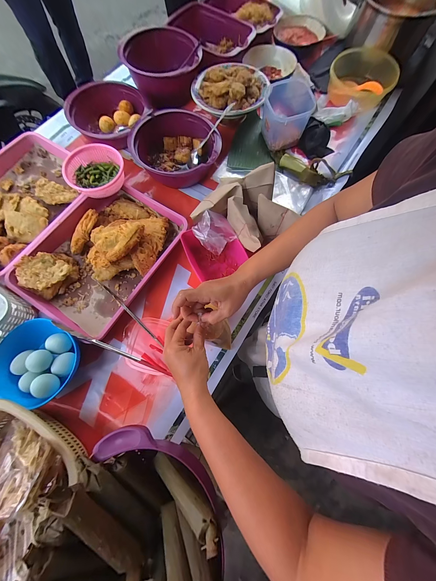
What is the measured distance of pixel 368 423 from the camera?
157mm

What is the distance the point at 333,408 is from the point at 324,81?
3.234 ft

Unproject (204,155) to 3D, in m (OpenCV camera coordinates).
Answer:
(-0.039, -0.384, 0.609)

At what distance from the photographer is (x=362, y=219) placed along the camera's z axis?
0.213m

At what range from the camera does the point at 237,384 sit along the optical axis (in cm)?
115.4

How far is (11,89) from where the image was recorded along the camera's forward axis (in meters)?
0.964

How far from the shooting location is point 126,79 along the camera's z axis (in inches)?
28.50

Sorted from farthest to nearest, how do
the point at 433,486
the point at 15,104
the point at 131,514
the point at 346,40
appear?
the point at 15,104 → the point at 346,40 → the point at 131,514 → the point at 433,486

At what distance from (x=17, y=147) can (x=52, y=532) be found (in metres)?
0.876

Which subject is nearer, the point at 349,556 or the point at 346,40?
the point at 349,556

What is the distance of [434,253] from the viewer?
5.64 inches

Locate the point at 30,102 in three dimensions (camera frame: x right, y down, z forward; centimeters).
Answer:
(-90.4, -90.5, 103.1)

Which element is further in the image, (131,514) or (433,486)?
(131,514)

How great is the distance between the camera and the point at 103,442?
329 millimetres

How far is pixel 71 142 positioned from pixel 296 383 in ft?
2.771

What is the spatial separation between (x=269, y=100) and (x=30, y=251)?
0.706 metres

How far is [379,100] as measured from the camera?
649 mm

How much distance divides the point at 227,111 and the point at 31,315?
0.681 m

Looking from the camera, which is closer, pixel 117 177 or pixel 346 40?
pixel 117 177

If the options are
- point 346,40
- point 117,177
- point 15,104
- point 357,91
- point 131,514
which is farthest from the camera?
point 15,104

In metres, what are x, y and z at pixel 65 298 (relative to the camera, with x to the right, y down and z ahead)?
(-0.360, 0.019, 0.505)

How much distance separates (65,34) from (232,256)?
1855 millimetres

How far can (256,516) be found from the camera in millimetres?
222
